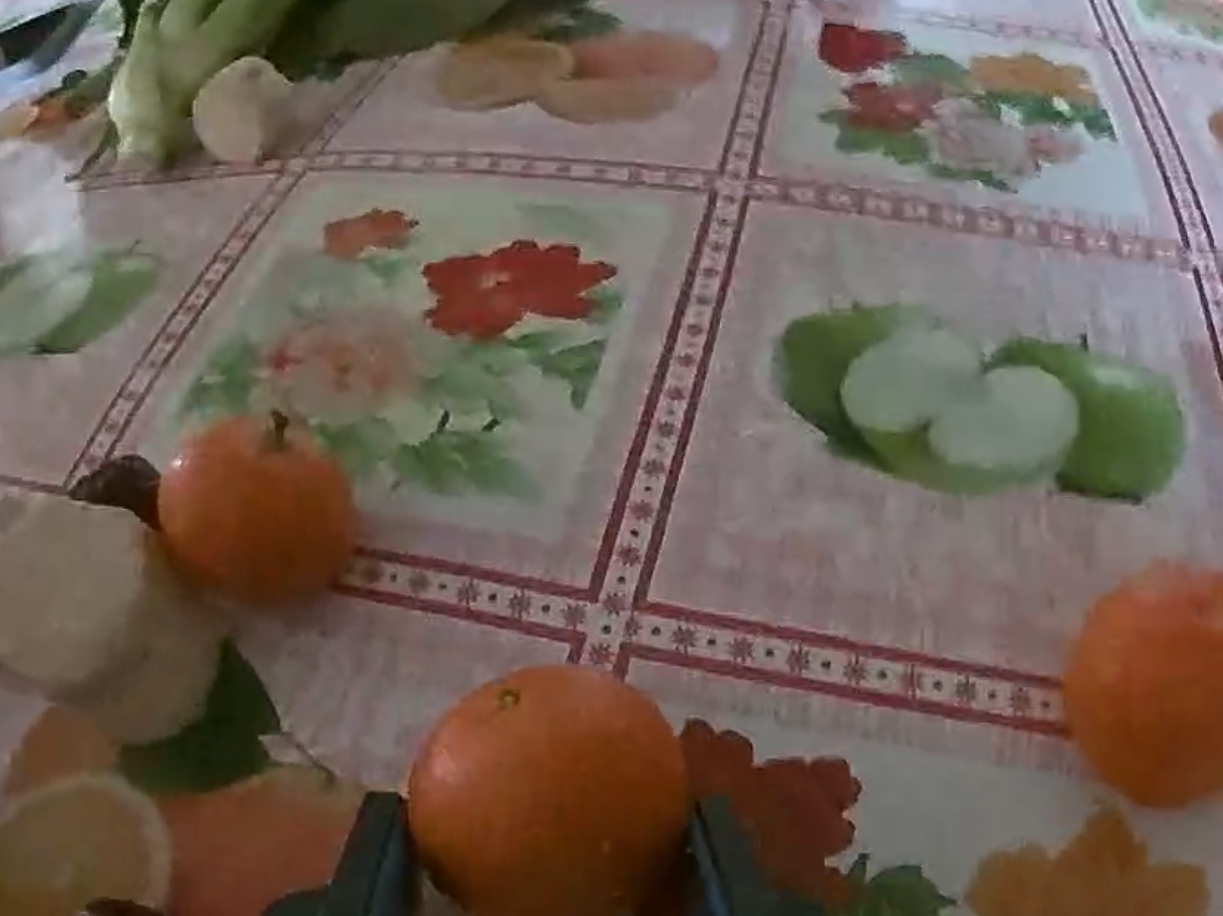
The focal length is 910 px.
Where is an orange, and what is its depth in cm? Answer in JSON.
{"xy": [1176, 691], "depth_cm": 9.9}
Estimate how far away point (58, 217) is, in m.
0.25
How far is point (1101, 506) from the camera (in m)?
0.14
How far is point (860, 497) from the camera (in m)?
0.15
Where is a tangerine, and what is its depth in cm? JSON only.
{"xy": [250, 503], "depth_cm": 13.7}
